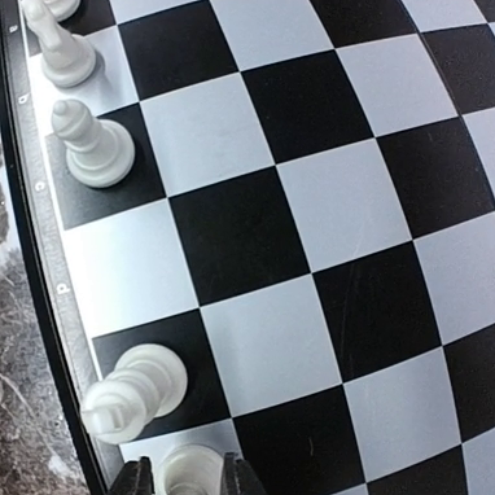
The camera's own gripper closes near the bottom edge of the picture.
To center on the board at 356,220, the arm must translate right.
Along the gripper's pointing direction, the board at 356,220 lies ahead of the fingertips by 4.7 cm.
